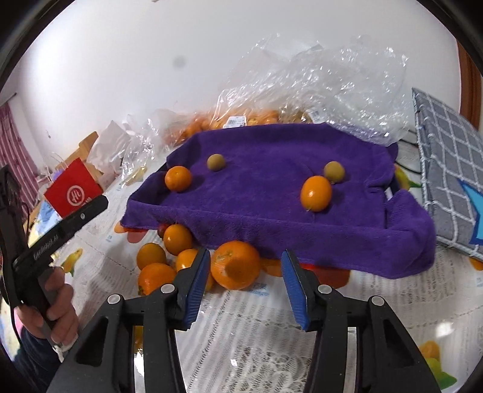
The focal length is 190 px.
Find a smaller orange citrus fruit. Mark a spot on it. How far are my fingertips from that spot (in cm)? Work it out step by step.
Where the fingertips would meet: at (246, 257), depth ~ 12.9 cm
Smaller orange citrus fruit: at (178, 176), depth ~ 25.2 cm
Ahead = object depth - fingertip depth = 25.2 - 12.9 = 12.3 cm
Right of the fingertips ~ -9.5 cm
Down from the fingertips ~ -7.8 cm
Straight-line distance = sqrt(ahead**2 + right**2 + down**2) = sqrt(12.3**2 + (-9.5)**2 + (-7.8)**2) = 17.4 cm
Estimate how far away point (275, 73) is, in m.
0.329
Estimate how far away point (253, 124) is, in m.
0.343
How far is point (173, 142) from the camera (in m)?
0.400
